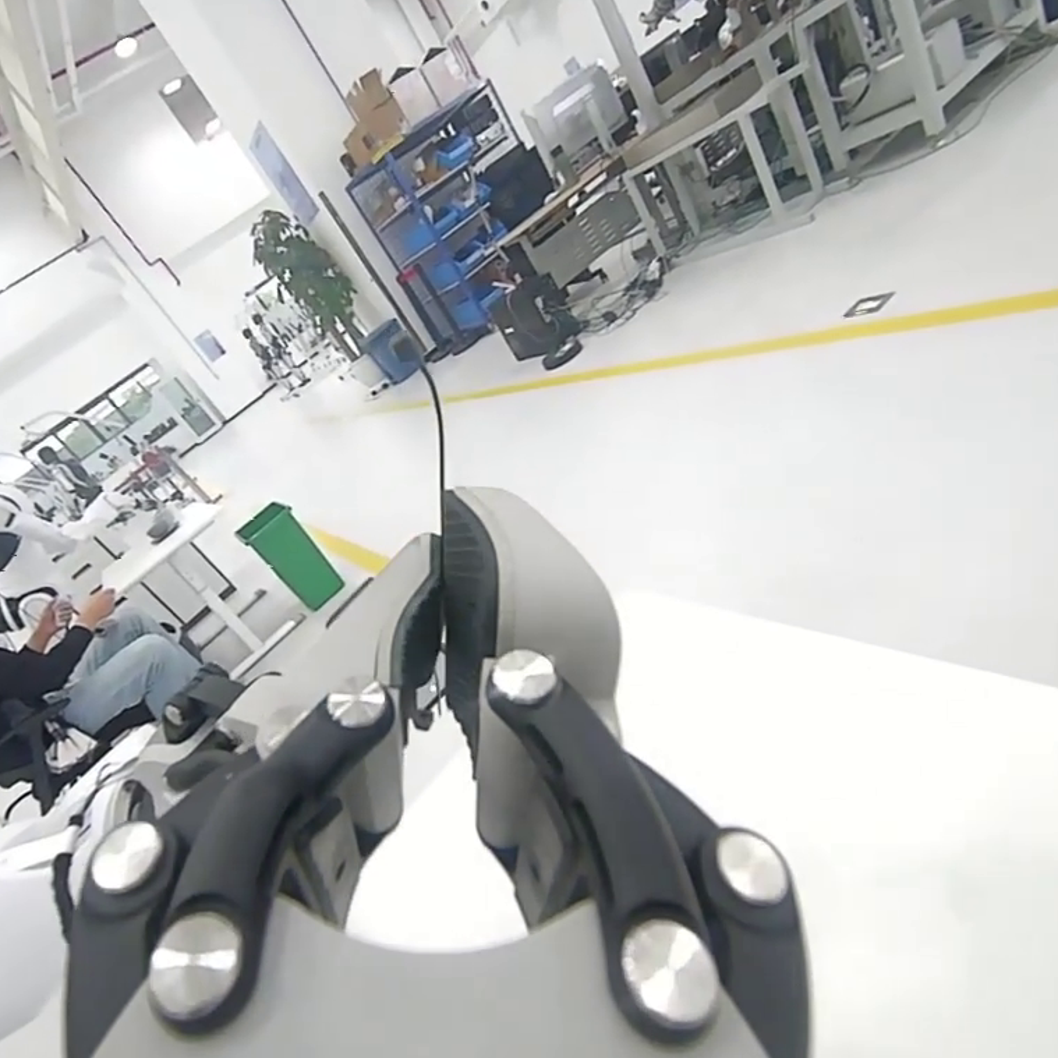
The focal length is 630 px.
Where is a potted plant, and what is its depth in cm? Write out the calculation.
Position in the image: (301, 266)
Opposite edges: (257, 221), (356, 327)
Size in pixels = √((356 - 257)² + (327 - 221)²) = 145 px
True size ≈ 121.0 cm
Depth = focal length × true size / size in pixels = 630 × 121.0 / 145 = 525.7 cm
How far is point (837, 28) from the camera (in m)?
3.03
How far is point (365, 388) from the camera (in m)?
5.67
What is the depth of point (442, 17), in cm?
584.0
